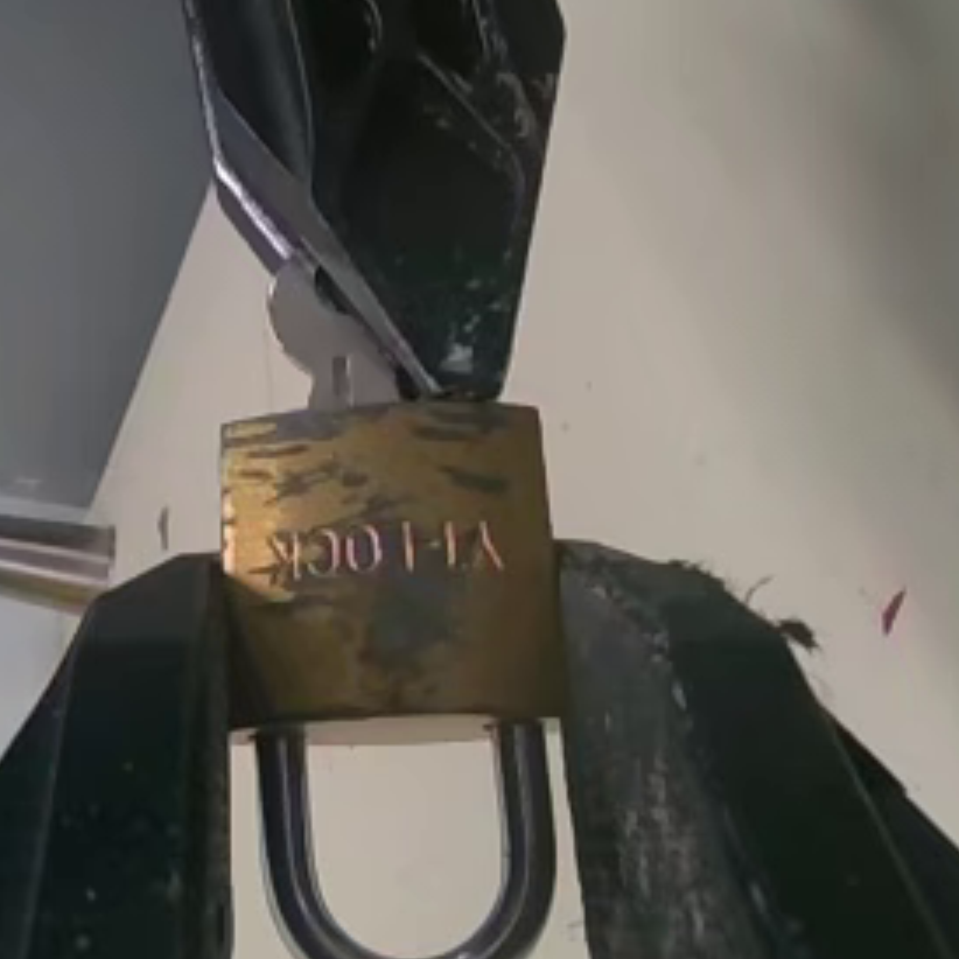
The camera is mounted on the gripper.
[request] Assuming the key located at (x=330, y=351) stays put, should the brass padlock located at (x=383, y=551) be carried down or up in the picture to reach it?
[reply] up
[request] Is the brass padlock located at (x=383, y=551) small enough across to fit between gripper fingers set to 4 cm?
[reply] Yes.
